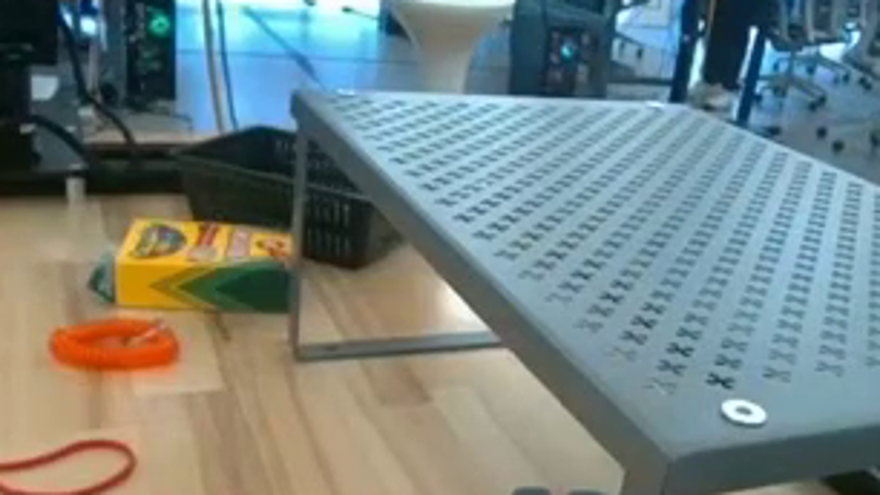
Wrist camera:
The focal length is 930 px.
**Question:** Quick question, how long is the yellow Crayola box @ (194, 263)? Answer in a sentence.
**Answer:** I'd say 9.1 cm.

